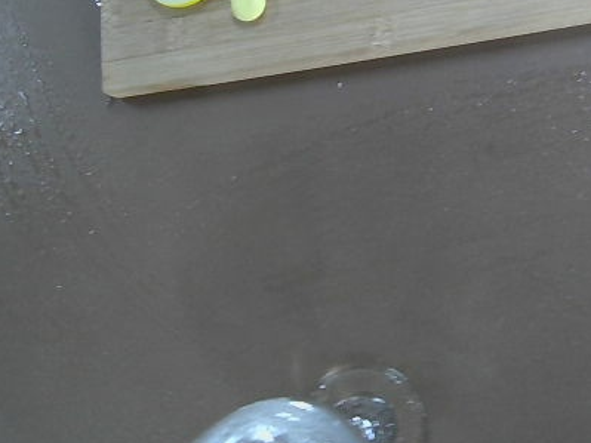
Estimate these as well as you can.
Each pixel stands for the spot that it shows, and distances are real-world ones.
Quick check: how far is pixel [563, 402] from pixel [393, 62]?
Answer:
around 21.7 cm
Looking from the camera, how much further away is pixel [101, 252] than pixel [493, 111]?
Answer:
around 7.3 cm
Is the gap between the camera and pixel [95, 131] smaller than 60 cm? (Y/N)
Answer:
Y
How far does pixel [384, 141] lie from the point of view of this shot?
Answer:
around 40.6 cm
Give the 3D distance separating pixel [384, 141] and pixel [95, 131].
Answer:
around 19.8 cm
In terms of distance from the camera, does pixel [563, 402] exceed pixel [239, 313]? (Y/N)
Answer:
N
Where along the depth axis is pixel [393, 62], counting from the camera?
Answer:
around 40.9 cm
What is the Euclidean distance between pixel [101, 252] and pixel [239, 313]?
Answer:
around 10.5 cm
